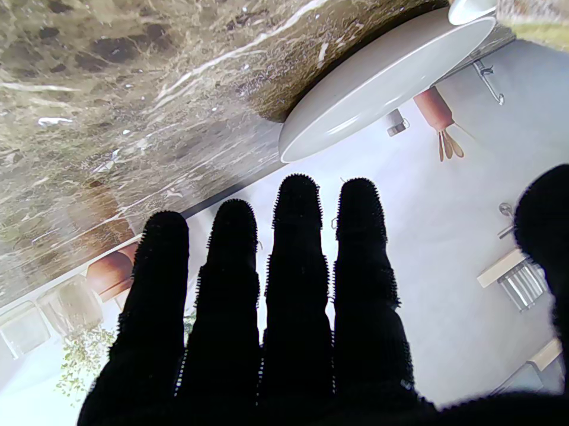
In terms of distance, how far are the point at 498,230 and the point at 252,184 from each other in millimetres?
571

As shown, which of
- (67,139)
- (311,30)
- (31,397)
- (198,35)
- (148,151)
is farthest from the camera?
(31,397)

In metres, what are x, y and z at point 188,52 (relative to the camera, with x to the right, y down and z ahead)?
(-0.049, -0.083, 0.168)

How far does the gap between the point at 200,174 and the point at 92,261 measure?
0.992 ft

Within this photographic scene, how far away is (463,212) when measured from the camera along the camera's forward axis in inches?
28.79

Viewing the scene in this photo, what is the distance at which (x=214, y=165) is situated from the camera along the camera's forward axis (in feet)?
1.262

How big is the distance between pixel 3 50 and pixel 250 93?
0.515ft

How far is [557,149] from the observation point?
0.777 m

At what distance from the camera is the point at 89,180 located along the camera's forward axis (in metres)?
0.251

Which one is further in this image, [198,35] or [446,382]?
[446,382]

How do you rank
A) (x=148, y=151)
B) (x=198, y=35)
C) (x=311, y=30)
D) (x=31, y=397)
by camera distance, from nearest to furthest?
(x=198, y=35)
(x=311, y=30)
(x=148, y=151)
(x=31, y=397)

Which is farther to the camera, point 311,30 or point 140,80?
point 311,30

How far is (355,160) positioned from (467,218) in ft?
0.962

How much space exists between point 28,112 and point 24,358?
62.5 cm

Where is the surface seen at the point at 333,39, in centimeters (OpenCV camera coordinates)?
(3.7, -12.8, 23.7)

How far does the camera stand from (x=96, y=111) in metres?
0.175

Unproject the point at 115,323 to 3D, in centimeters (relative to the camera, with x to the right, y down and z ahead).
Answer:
(-31.3, 20.6, 61.0)

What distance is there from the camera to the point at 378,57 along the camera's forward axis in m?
0.251

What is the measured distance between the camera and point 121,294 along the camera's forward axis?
616 mm

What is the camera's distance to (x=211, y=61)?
18.6 cm

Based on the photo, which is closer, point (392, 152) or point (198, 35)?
point (198, 35)

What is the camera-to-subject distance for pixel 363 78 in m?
0.251
